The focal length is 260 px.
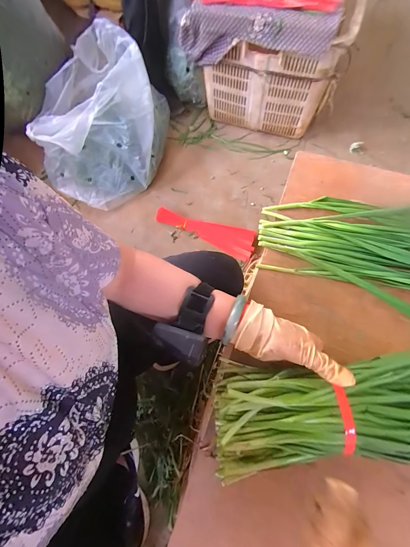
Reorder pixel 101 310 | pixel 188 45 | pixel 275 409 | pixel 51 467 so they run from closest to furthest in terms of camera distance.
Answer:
1. pixel 51 467
2. pixel 101 310
3. pixel 275 409
4. pixel 188 45

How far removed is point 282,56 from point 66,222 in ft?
2.774

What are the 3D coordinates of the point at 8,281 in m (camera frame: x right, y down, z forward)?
(-0.146, 0.006, 0.192)

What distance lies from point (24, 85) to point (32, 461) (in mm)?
1330

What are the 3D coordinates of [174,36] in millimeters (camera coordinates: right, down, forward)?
(-106, -824, 898)

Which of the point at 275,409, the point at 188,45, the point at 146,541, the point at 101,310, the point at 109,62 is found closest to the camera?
the point at 101,310

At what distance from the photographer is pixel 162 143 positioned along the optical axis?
101.8cm

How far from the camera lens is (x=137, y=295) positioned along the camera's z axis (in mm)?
335

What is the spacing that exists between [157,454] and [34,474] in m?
0.589

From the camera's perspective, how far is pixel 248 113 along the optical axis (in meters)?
0.972

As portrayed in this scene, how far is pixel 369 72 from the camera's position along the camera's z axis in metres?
0.995

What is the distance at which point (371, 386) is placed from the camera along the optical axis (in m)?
0.314

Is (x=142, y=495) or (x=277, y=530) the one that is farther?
(x=142, y=495)

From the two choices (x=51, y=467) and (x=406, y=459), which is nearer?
(x=51, y=467)

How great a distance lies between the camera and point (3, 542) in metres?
0.176

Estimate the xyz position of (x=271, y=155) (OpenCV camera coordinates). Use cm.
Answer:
(26.0, -45.8, 100.4)

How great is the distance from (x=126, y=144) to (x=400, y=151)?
1.036 m

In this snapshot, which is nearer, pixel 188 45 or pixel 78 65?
pixel 188 45

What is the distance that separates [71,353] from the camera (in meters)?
0.230

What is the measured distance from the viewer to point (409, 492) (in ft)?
1.130

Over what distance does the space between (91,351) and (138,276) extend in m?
0.110

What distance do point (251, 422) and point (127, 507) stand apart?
18.21 inches

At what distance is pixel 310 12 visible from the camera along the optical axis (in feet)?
2.122
